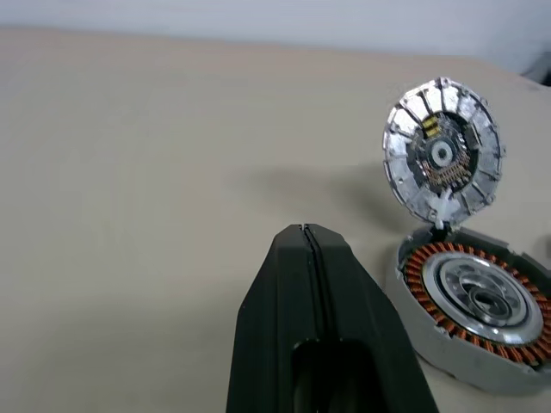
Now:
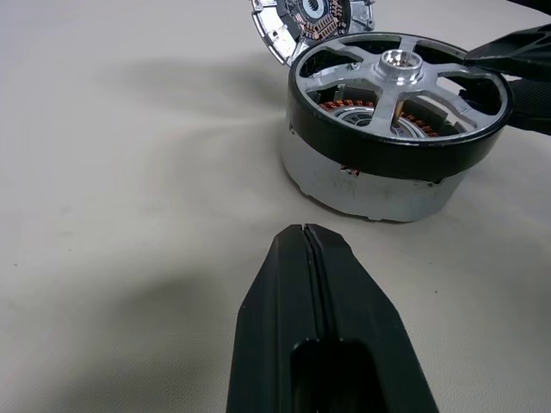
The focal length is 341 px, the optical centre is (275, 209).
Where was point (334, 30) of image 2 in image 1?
[458, 177]
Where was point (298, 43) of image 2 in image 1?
[420, 188]
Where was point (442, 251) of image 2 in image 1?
out of view
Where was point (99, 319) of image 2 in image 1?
out of view
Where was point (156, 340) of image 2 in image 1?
out of view
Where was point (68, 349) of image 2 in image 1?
out of view
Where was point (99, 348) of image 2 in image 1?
out of view
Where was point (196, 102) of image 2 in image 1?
[314, 216]
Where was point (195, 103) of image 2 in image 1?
[313, 217]
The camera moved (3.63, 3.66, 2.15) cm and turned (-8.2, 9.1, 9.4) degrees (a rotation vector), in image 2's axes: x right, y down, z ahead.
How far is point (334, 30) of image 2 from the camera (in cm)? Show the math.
Match in image 1: (458, 177)
Lens distortion: small
Without the rotation = (458, 177) rotated by (8.2, -9.1, -9.4) degrees = (386, 106)
Disparity in y = 106 - 30 = 76 px
Pixels from centre = 106 - 209 = -103 px
Depth = (focal length * move down - pixels from centre * move ahead) / disparity = (341 * 3.66 - (-103) * 2.15) / 76 = (1248.06 - (-221.45)) / 76 = 1469.51 / 76 = 19.3 cm
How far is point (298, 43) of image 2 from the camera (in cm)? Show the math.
Match in image 1: (420, 188)
Lens distortion: small
Without the rotation = (420, 188) rotated by (8.2, -9.1, -9.4) degrees = (353, 122)
Disparity in y = 122 - 43 = 79 px
Pixels from centre = 122 - 209 = -87 px
Depth = (focal length * move down - pixels from centre * move ahead) / disparity = (341 * 3.66 - (-87) * 2.15) / 79 = (1248.06 - (-187.05)) / 79 = 1435.11 / 79 = 18.2 cm
